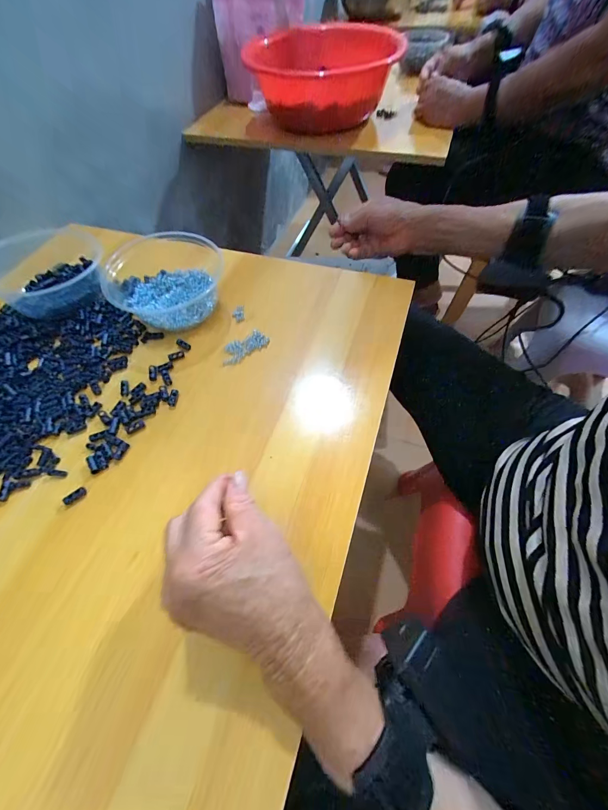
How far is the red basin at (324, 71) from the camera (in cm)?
68.2
